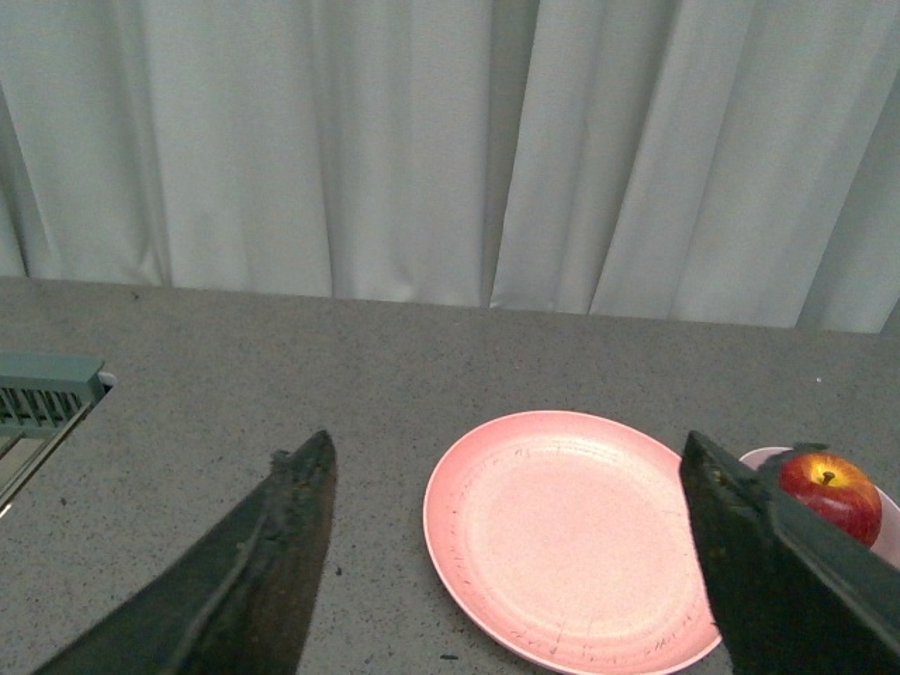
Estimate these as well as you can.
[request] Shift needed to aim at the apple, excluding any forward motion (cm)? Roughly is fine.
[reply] 25 centimeters to the right and 21 centimeters down
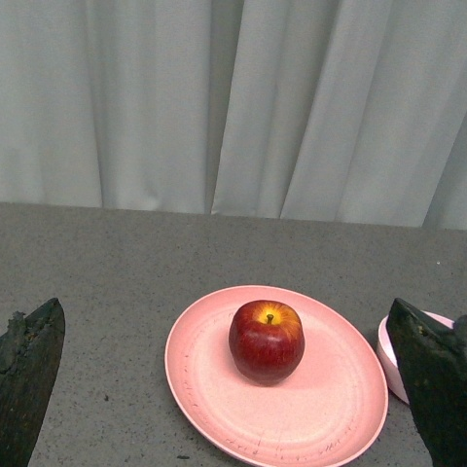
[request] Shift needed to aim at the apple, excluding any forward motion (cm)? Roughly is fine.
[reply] 7 centimeters to the right and 20 centimeters down
